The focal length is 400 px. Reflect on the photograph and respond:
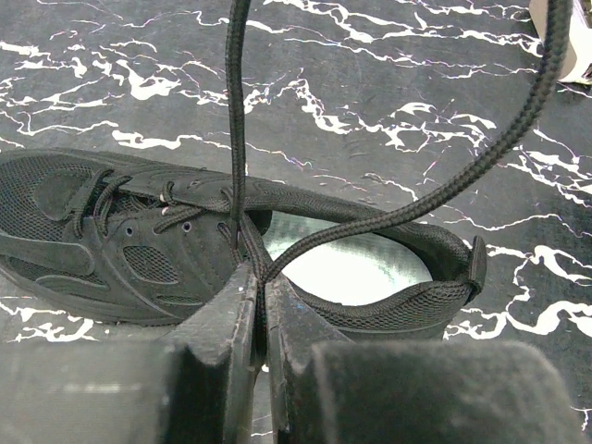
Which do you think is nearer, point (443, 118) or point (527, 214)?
point (527, 214)

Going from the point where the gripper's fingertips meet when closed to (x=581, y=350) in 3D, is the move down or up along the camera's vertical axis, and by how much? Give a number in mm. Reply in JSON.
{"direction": "down", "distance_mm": 63}

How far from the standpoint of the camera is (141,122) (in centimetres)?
30.2

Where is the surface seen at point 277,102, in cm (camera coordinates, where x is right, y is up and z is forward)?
(-1.5, 9.7, 32.6)

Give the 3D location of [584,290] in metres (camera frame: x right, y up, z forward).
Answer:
(0.197, -0.047, 0.286)

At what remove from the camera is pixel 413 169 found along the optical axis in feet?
1.027

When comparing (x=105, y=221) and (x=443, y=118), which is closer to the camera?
(x=105, y=221)

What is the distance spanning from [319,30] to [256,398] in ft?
1.021

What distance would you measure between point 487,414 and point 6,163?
9.96 inches

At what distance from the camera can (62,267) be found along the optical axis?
0.194 m

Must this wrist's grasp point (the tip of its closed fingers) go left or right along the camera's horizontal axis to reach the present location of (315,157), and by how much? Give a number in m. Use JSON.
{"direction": "right", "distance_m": 0.028}

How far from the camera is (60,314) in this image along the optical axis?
0.773ft

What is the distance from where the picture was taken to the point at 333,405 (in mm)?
32

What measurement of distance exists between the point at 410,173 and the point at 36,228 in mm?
251

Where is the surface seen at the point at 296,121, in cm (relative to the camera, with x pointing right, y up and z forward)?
(0.0, 8.0, 32.0)

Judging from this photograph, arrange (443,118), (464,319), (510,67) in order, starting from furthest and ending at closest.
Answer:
(510,67) > (443,118) > (464,319)

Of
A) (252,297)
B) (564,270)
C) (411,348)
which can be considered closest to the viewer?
(411,348)

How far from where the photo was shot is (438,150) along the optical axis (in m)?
0.323

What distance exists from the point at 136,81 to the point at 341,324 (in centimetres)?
26.3

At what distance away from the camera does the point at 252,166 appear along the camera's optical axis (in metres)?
0.297

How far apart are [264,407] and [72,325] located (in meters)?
0.126

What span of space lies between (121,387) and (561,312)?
31.6 cm

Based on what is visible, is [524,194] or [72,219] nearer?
[72,219]

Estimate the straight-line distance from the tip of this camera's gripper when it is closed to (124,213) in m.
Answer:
0.079

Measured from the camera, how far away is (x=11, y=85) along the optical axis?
30.3 centimetres

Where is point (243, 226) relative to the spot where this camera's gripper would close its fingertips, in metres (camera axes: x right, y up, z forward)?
(-0.009, 0.017, 0.017)

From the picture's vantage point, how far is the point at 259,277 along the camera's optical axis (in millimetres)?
135
